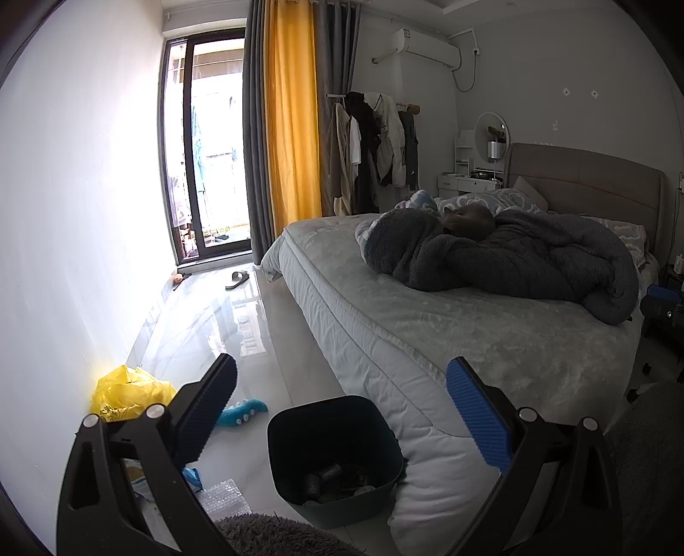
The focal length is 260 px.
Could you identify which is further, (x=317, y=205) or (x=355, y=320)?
(x=317, y=205)

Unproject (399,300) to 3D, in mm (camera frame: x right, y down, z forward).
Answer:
(123, 35, 530)

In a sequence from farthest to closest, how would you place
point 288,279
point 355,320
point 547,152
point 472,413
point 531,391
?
point 547,152 → point 288,279 → point 355,320 → point 531,391 → point 472,413

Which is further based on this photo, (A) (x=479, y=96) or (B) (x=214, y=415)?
(A) (x=479, y=96)

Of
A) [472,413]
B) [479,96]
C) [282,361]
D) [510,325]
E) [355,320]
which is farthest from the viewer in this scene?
[479,96]

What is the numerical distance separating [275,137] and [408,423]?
202.1cm

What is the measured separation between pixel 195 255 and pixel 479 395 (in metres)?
2.553

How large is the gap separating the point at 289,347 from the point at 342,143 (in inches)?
58.68

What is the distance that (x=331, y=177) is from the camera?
1852 mm

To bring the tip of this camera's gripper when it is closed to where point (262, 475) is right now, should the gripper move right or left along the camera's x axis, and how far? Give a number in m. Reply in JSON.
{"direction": "left", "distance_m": 0.212}

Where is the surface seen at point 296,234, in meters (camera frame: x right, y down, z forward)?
(-0.196, -0.224, 1.168)

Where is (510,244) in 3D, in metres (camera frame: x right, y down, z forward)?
(0.456, -0.105, 0.593)

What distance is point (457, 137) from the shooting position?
94.50 inches

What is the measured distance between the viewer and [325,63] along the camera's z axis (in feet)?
5.311

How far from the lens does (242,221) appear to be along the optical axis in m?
2.231

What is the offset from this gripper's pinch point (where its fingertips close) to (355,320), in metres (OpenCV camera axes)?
(0.032, 0.043, 0.417)

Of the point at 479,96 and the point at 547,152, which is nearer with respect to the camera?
the point at 547,152

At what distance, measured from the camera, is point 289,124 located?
1.722m

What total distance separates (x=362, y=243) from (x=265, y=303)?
0.991 metres

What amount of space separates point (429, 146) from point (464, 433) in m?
2.770

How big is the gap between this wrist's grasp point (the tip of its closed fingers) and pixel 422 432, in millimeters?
287

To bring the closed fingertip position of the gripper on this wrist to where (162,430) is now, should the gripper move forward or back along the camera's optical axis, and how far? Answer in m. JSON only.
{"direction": "back", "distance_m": 0.070}

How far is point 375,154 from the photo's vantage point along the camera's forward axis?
195.7cm

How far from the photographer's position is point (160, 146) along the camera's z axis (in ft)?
5.274

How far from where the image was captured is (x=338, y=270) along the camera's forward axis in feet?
2.400

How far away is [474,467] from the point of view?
222 mm

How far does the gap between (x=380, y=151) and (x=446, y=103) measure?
120.7 cm
